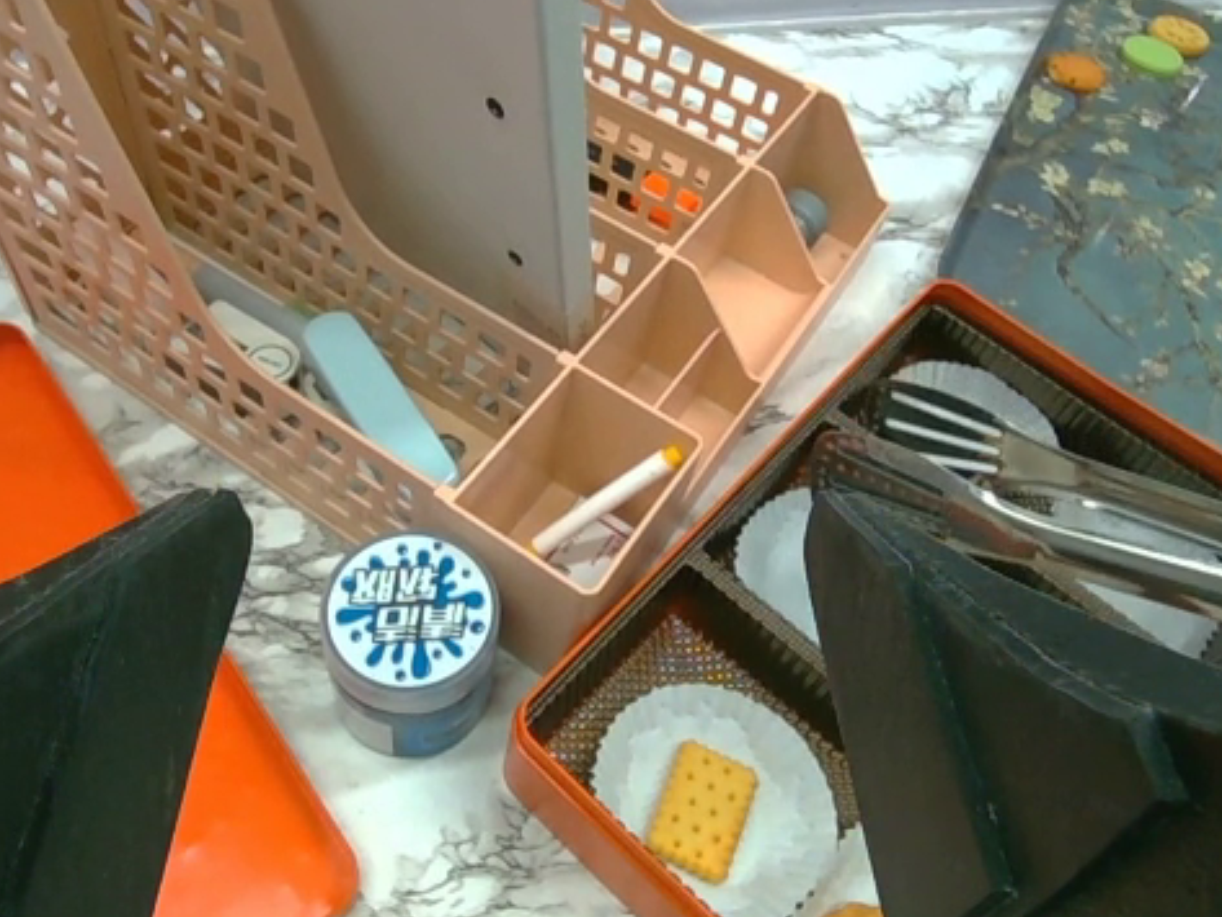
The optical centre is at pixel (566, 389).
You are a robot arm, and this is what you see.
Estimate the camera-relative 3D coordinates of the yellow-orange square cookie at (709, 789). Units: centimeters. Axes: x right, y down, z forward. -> (5.5, 15.4, 39.0)
